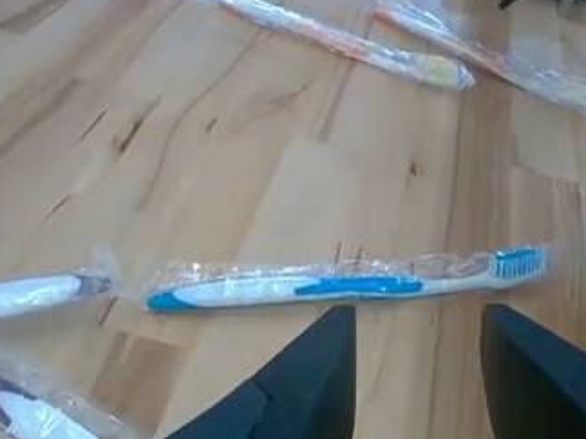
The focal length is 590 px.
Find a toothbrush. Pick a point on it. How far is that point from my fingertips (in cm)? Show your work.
Where the fingertips would meet: pixel (428, 321), depth ≈ 11.0 cm
Toothbrush: pixel (518, 266), depth ≈ 28.7 cm
Ahead = object depth − fingertip depth = 28.7 − 11.0 = 17.7 cm
Right of the fingertips ≈ 6.0 cm
Down from the fingertips ≈ 0.4 cm
Distance = √(ahead² + right² + down²) = √(17.7² + 6.0² + 0.4²) = 18.7 cm
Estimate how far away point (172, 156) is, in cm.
30.8
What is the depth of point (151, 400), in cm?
21.8
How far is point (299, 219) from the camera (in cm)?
29.6
